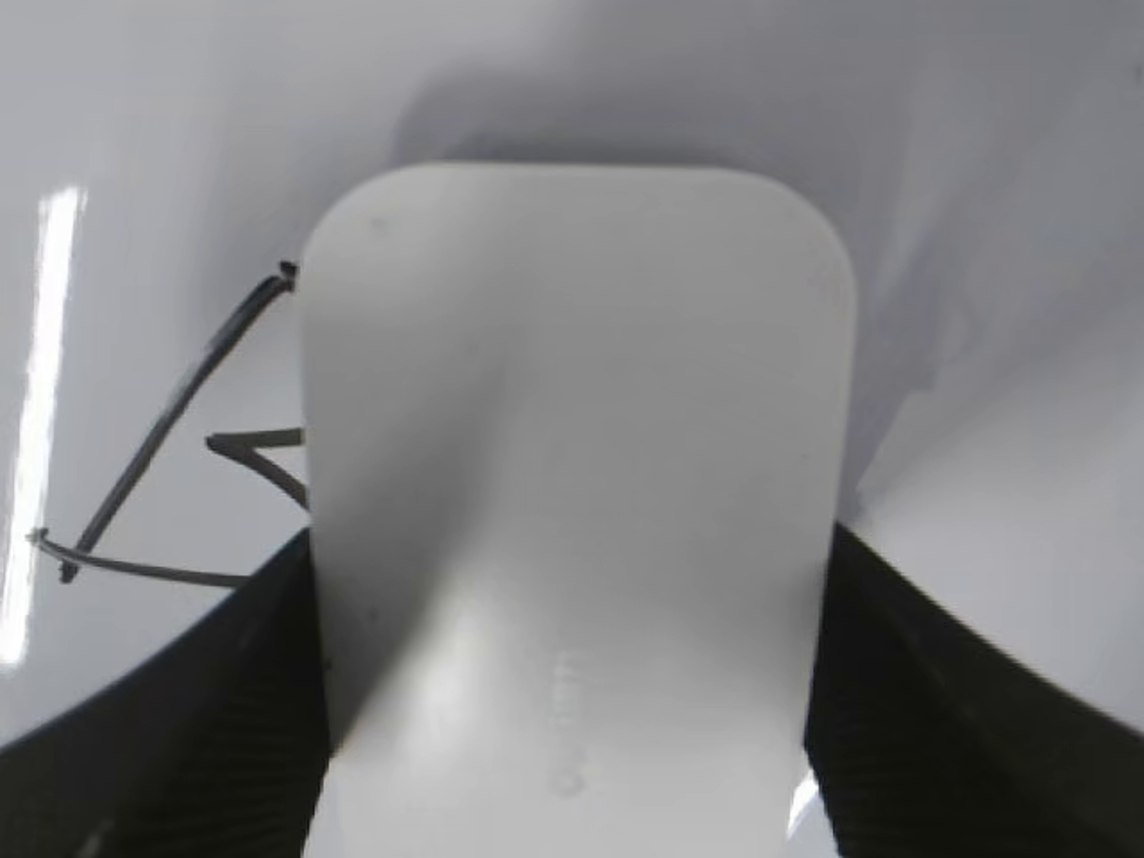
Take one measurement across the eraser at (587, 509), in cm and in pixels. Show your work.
Actual size ≈ 5.9 cm
Edge pixels: (311, 509), (833, 509)
Apparent size = 833 - 311 = 522 px
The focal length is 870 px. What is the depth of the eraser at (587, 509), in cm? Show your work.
Depth = focal length · actual size / apparent size = 870 · 5.9 / 522 = 9.8 cm
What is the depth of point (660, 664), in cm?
10.4
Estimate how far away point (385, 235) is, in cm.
9.0
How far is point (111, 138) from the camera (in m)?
0.136
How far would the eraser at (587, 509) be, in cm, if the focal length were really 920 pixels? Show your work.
Depth = focal length · actual size / apparent size = 920 · 5.9 / 522 = 10.4 cm
